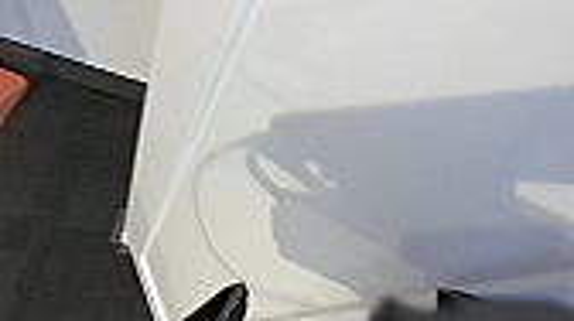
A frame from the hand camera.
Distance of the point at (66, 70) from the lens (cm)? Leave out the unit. 103.3
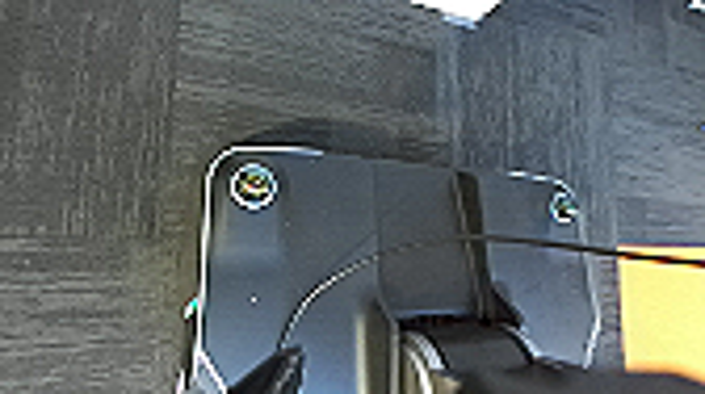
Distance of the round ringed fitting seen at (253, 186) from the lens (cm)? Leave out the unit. 46.9
